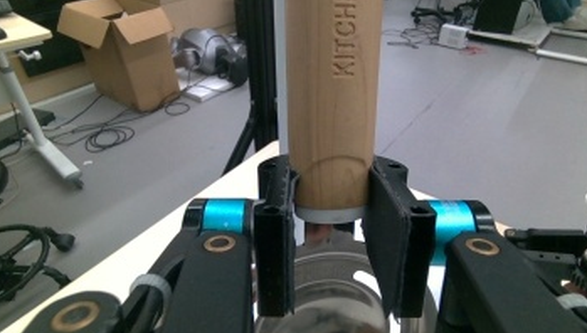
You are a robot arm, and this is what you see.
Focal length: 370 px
The range from the camera to the point at (582, 83) is 2.36 m.
The camera sees the point at (579, 9) at a depth of 3.54 m.
Along the camera's viewing axis, the point at (545, 137) is 1.81 m out.
Looking at the point at (177, 221) and the point at (84, 31), what sits nearer the lens is the point at (177, 221).
